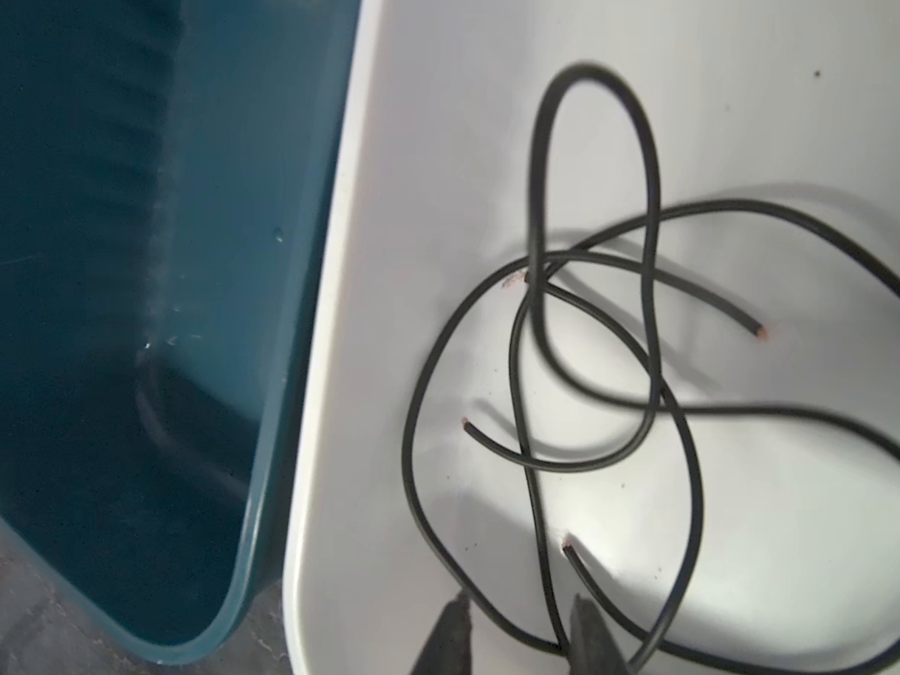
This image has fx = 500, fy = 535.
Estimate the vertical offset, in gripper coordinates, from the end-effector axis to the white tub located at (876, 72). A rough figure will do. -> It's 9 cm up in the gripper's frame.
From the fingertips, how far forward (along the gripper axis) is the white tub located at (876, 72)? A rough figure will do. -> Estimated 8 cm.
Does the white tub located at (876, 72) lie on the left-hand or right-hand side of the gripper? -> Right for the white tub located at (876, 72).
